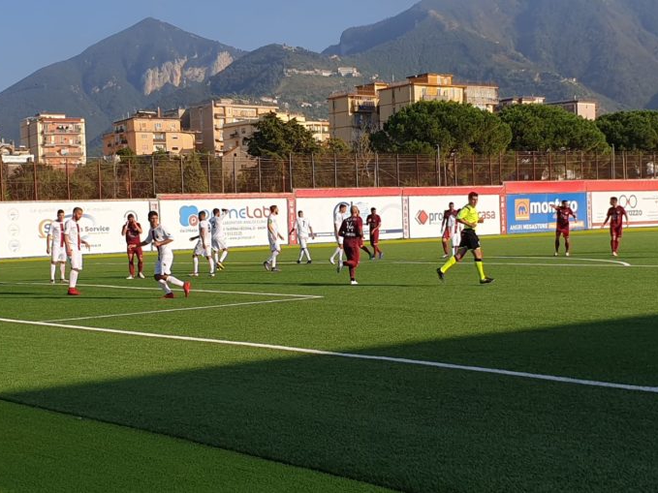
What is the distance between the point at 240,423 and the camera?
323 inches

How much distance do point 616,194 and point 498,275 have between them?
4009cm

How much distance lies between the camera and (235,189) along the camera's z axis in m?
50.8

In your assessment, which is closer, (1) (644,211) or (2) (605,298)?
(2) (605,298)

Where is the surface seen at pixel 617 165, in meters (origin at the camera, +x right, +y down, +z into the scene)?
(19.10, -5.38, 66.05)

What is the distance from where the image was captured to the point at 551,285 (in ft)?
66.5

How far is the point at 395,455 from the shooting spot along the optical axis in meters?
6.96

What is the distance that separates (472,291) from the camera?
64.3 ft

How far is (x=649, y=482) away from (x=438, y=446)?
64.5 inches

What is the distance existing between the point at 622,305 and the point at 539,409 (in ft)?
27.2

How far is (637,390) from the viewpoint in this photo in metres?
8.91

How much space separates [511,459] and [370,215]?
24504 millimetres

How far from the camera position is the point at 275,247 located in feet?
91.8

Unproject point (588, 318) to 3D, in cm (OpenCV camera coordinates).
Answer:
(376, 104, 1445)

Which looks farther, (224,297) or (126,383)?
(224,297)

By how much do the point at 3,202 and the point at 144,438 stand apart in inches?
1426

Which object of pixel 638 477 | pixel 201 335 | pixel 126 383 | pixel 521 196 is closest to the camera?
pixel 638 477

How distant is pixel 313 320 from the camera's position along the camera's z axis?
15485mm

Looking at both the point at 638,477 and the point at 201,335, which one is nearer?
the point at 638,477

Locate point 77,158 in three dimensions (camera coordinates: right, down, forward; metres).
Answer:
(-12.93, -4.53, 51.84)

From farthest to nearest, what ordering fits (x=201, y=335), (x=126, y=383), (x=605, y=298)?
(x=605, y=298), (x=201, y=335), (x=126, y=383)

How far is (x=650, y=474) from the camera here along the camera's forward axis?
20.4 ft

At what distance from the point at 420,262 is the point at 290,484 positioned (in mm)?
23824
